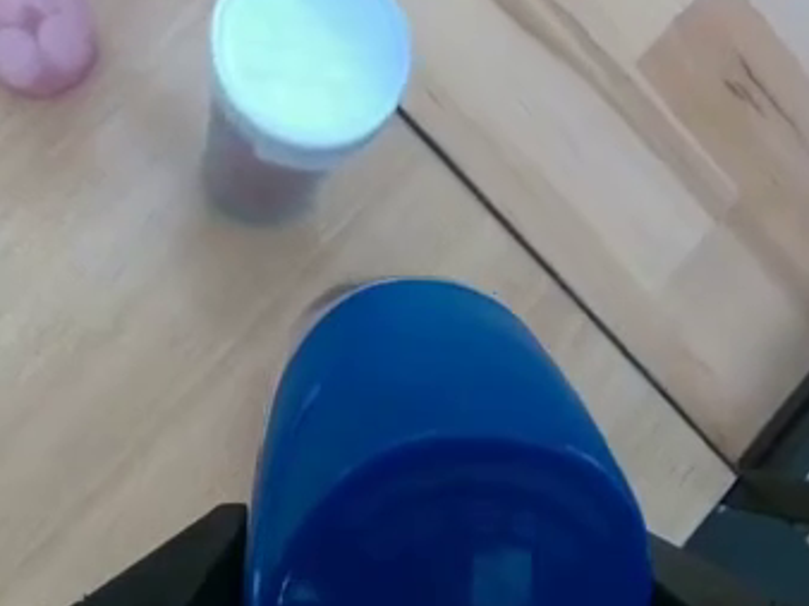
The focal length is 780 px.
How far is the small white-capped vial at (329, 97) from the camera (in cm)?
9.9
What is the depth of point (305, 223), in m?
0.16
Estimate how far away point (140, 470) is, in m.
0.16
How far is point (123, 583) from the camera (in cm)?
7.8
